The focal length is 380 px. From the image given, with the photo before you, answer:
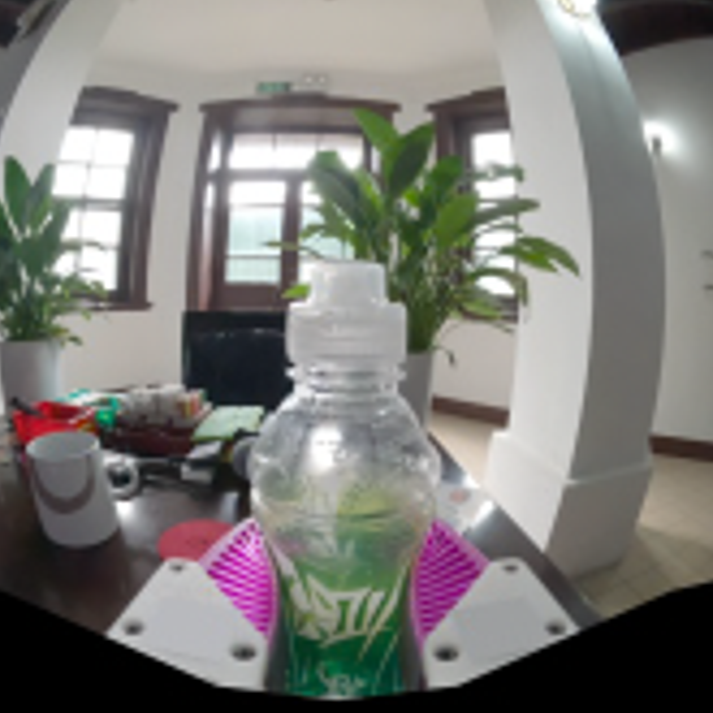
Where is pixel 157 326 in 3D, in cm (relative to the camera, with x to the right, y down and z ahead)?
(-189.9, -29.2, 325.9)

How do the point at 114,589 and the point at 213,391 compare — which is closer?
the point at 114,589

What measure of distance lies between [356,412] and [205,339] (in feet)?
3.335

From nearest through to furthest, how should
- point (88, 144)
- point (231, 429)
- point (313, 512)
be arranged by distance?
point (313, 512) < point (231, 429) < point (88, 144)

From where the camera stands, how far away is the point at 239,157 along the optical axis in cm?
340.5

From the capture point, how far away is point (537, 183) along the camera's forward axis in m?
1.164

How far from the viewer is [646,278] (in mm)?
951

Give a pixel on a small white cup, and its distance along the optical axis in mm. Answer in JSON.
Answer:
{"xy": [71, 486], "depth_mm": 245}

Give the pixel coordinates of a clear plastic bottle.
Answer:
(343, 481)

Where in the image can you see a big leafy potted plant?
[425,231]

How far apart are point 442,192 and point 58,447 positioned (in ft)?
2.172

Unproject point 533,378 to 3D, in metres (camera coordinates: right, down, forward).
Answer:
(0.663, 0.080, 1.301)

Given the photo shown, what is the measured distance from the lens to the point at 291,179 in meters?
3.500

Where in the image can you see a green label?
(347, 615)

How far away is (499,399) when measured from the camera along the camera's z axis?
3.131m

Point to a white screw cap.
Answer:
(343, 300)

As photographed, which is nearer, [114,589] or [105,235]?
[114,589]

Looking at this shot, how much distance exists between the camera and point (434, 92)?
3076mm

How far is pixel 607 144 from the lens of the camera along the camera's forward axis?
86.8cm

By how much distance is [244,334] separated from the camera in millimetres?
1012

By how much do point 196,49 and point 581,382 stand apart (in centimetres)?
379.3

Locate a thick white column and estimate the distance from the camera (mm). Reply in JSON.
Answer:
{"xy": [589, 257], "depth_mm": 941}

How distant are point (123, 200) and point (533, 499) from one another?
4050 millimetres
